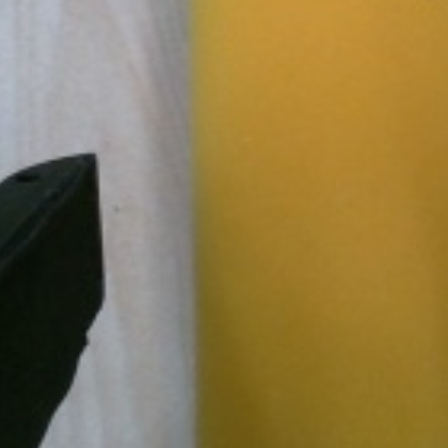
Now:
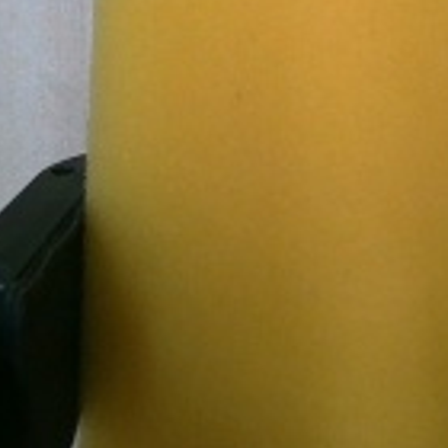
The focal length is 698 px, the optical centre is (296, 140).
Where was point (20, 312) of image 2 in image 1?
on the gripper
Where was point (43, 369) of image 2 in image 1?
on the gripper
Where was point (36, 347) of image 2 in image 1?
on the gripper
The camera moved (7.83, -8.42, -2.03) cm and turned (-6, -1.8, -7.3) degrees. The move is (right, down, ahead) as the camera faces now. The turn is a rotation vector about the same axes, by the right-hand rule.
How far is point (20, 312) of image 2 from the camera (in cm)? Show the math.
In image 1: it moves with the camera, so can't triangulate
Depth by eye ≈ 6.7 cm
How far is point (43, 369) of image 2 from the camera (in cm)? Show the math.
In image 1: it moves with the camera, so can't triangulate
Depth by eye ≈ 7.2 cm
